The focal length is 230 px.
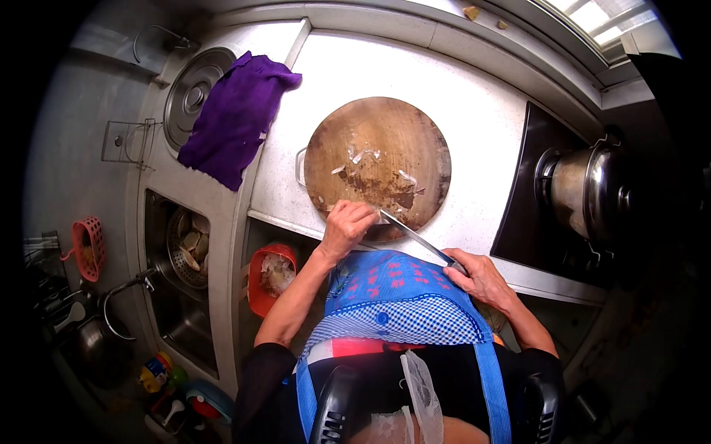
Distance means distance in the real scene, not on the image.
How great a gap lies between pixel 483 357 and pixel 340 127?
0.48 metres

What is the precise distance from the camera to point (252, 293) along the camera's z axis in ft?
2.19

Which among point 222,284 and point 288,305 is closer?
point 288,305

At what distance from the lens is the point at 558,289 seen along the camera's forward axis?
0.57 meters

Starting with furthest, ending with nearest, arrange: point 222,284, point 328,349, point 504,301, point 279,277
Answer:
1. point 279,277
2. point 222,284
3. point 504,301
4. point 328,349

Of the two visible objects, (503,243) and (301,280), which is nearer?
(301,280)

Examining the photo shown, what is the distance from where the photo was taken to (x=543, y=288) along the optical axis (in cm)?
56.5

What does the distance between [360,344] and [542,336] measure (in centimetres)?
32.8

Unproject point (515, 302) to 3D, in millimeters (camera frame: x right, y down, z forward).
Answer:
(238, 138, 306)

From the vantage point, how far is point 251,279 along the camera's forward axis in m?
0.66

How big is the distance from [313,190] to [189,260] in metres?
0.67

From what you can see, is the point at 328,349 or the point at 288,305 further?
the point at 288,305

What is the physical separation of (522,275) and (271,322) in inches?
25.56

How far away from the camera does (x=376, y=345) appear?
21.9 cm

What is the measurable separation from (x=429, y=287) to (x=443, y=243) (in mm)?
255

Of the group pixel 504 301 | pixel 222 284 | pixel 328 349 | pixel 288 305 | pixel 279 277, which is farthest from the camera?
pixel 279 277

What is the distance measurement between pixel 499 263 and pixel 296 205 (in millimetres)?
552

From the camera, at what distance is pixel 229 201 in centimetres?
49.5

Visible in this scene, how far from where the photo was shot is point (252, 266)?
2.115 feet

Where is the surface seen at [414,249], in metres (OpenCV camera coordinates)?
(0.105, 0.072, 0.550)

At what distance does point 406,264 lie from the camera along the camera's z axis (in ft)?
1.25

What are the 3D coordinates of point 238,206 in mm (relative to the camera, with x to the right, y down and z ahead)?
(-326, -32, 490)

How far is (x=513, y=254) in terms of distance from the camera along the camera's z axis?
536 millimetres
